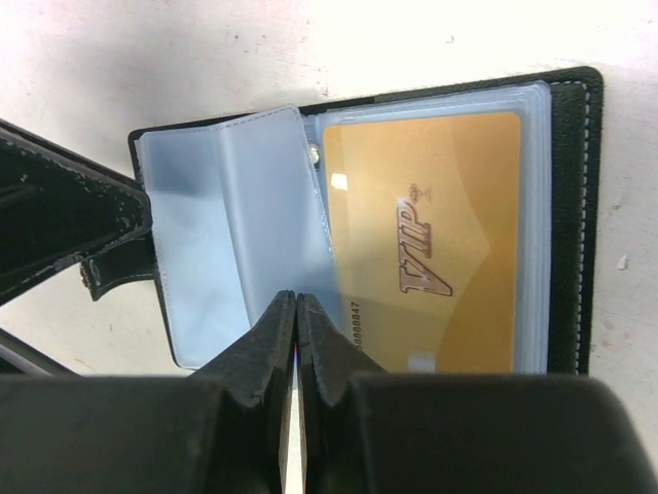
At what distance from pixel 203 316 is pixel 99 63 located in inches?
4.32

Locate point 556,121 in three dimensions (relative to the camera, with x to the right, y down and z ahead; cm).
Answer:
(5.6, -3.1, 11.3)

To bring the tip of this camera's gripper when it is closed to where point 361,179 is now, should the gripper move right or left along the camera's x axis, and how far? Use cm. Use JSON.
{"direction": "right", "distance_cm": 2.1}

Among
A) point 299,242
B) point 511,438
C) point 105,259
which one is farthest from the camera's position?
point 105,259

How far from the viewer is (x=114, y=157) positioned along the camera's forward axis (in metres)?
0.183

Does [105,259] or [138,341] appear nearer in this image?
[105,259]

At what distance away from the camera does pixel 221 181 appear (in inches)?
5.53

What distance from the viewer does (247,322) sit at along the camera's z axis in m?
0.165

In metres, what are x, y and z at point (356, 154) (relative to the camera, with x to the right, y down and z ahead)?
(0.008, -0.027, 0.132)

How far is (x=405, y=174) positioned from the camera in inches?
5.03

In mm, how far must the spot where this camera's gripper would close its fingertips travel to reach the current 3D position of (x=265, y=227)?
26

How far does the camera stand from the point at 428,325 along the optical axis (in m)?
0.138

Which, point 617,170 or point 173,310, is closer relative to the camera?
point 617,170

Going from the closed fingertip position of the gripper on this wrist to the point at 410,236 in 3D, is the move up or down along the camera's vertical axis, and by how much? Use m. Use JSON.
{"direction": "up", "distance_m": 0.021}

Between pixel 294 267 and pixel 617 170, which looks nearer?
pixel 617 170

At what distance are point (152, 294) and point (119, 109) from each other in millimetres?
80

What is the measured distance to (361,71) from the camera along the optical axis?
0.136m

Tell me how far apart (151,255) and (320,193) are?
0.264ft

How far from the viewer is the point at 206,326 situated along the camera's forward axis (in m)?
0.174

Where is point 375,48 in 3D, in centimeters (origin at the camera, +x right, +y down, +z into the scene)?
(1.4, -5.9, 13.3)

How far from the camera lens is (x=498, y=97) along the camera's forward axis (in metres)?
0.114

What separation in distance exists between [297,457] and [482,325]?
0.067 meters

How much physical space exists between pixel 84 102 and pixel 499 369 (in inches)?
7.37

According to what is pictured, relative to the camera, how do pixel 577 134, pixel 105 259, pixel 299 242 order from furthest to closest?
pixel 105 259, pixel 299 242, pixel 577 134

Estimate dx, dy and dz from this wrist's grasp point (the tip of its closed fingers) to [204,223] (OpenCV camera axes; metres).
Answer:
(-0.034, -0.026, 0.010)

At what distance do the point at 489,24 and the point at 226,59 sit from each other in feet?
0.276

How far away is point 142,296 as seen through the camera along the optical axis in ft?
0.651
